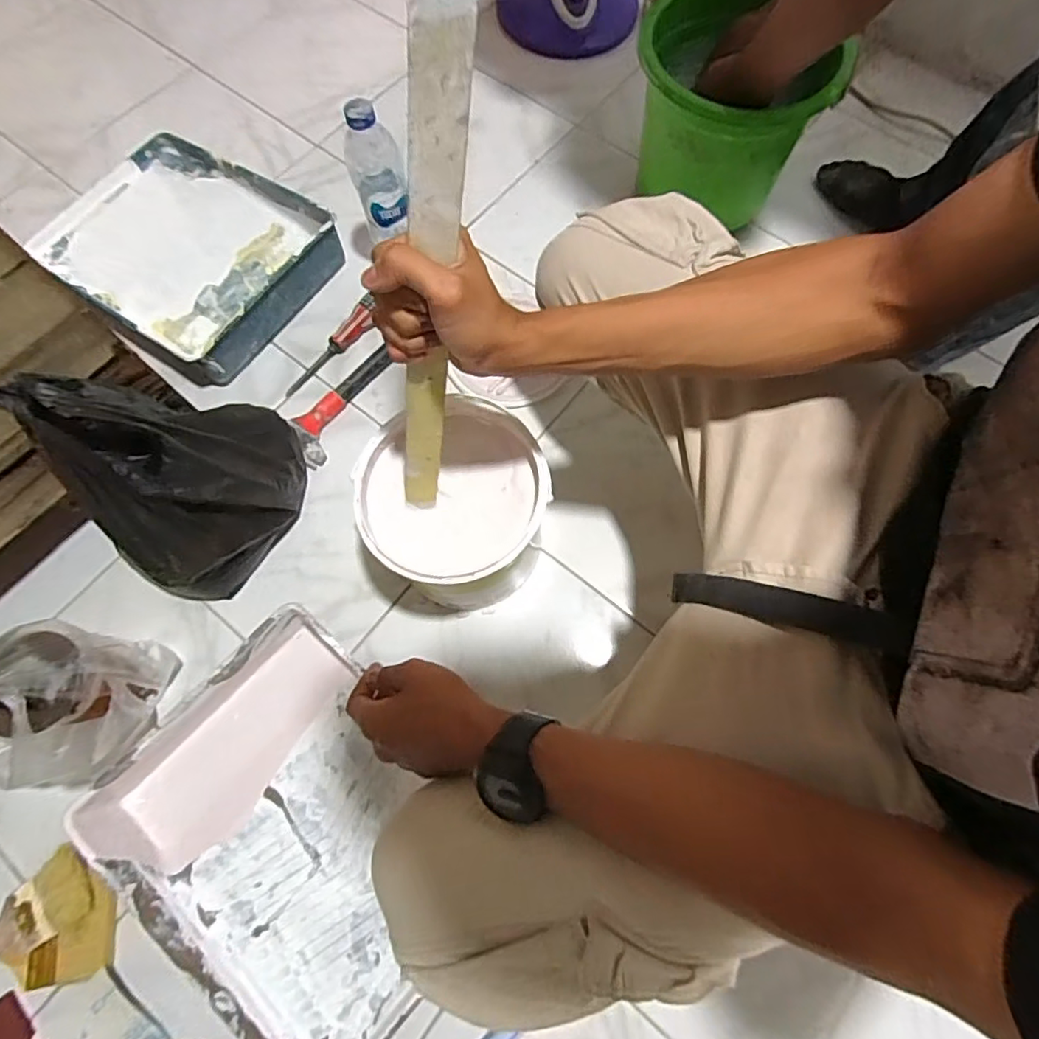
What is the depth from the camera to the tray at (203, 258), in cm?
84.6
